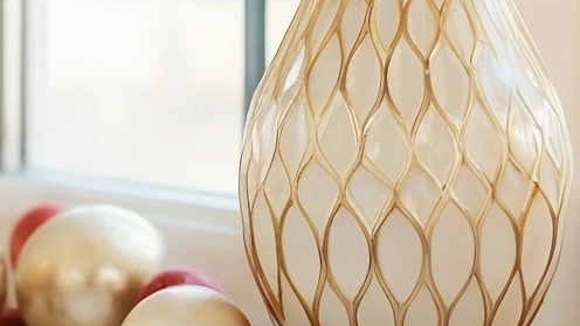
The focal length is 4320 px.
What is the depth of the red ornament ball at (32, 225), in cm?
205.5
